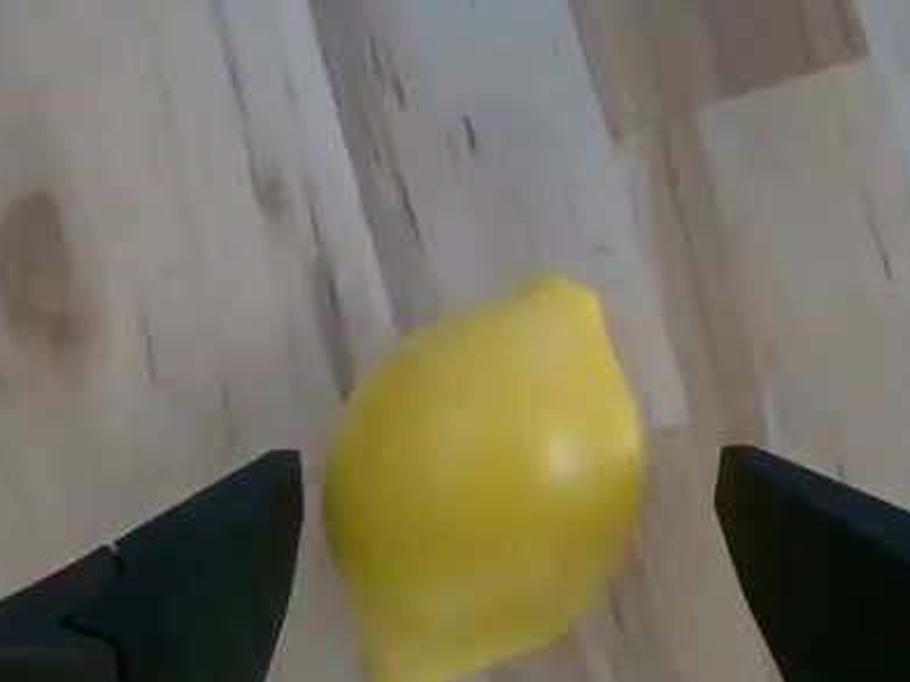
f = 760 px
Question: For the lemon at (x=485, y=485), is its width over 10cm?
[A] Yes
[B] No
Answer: [B] No

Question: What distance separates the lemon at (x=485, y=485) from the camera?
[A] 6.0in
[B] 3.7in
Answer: [B] 3.7in

